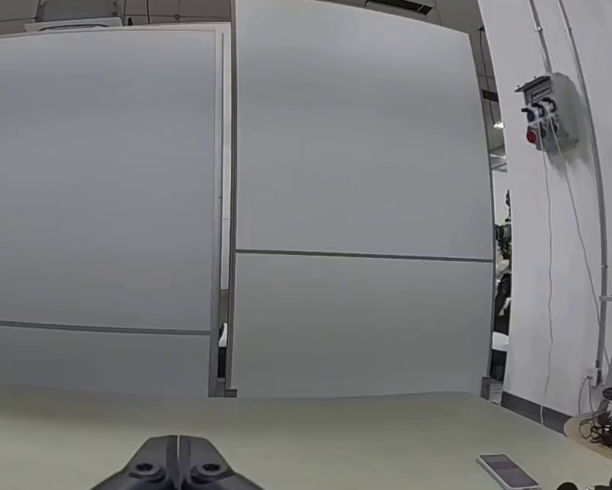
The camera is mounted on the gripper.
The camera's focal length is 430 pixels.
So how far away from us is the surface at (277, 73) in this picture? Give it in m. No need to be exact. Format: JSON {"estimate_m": 1.7}
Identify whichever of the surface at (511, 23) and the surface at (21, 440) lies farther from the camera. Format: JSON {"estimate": "surface at (511, 23)"}
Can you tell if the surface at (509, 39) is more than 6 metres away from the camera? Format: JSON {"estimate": false}
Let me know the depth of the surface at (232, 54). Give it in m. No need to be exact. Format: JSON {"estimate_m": 1.7}
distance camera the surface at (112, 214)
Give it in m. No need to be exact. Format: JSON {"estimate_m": 1.5}
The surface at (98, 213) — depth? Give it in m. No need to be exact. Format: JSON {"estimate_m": 1.5}
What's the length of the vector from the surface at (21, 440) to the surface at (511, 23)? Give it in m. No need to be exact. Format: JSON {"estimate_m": 3.3}
